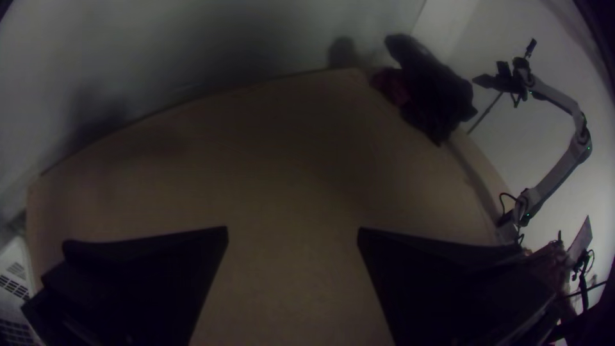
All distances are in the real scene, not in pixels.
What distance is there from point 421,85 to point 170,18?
2.125 feet

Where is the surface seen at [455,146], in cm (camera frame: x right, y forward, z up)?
(49.4, 53.3, 9.3)

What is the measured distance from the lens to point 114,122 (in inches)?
16.24

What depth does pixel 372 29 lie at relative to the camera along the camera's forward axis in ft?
2.273

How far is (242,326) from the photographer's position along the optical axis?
8.44 inches

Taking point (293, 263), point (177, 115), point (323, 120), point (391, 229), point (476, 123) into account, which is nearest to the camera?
point (293, 263)

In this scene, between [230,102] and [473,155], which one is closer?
[230,102]

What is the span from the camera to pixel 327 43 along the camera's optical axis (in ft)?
2.129

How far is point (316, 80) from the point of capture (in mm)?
533

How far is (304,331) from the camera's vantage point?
0.735 ft

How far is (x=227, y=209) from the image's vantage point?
0.296 metres

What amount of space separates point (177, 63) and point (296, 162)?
0.375 m

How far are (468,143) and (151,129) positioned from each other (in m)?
0.900

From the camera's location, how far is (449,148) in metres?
0.514

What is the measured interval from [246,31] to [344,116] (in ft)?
1.080

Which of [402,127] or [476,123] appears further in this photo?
[476,123]

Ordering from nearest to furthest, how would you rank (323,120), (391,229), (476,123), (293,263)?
(293,263), (391,229), (323,120), (476,123)

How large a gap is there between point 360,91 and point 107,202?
624mm

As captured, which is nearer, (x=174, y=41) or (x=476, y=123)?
(x=174, y=41)

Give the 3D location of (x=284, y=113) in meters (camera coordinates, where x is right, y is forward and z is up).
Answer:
(-0.016, 0.431, 0.127)

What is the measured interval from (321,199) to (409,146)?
0.931 feet

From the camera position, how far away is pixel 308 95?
0.486 m

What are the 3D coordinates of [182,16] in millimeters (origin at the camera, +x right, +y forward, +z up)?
(-234, 335, 344)
